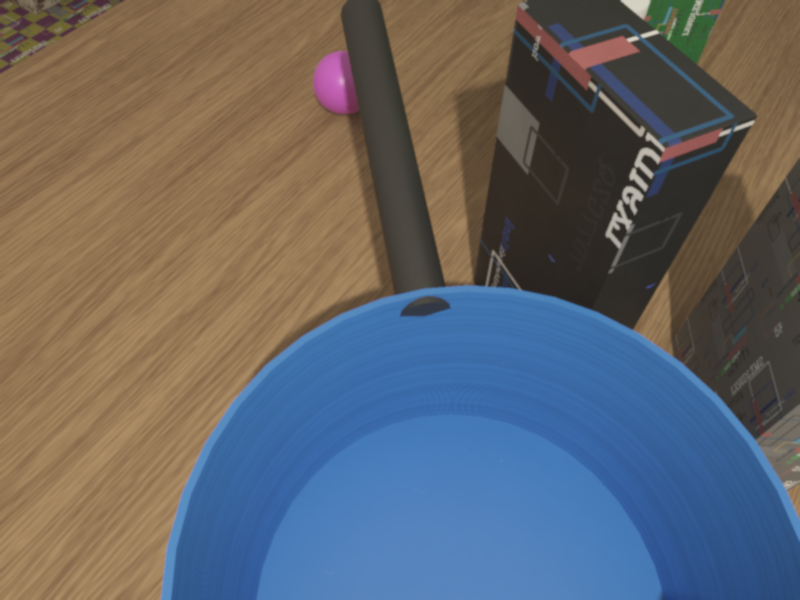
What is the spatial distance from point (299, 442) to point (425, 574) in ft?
0.28

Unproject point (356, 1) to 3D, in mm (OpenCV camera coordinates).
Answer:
(-22, -150, 314)

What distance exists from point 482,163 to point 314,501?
0.27m

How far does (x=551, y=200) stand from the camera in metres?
0.27

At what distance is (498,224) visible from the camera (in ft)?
1.08

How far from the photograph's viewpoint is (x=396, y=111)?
288mm

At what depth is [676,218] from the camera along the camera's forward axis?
0.782 feet

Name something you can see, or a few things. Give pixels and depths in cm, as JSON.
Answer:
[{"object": "box", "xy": [600, 157], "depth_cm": 22.8}]

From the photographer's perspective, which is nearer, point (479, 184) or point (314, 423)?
point (314, 423)

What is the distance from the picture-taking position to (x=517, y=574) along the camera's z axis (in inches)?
11.53

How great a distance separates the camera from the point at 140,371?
0.36 m

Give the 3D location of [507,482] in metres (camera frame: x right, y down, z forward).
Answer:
(0.055, 0.093, 0.318)

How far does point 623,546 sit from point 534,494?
4.7 centimetres

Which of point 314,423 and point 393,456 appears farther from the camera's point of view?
point 393,456

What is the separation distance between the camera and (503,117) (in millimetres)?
284

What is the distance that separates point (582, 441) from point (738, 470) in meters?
0.09

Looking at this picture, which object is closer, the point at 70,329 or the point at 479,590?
the point at 479,590

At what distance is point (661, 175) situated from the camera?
20.8cm
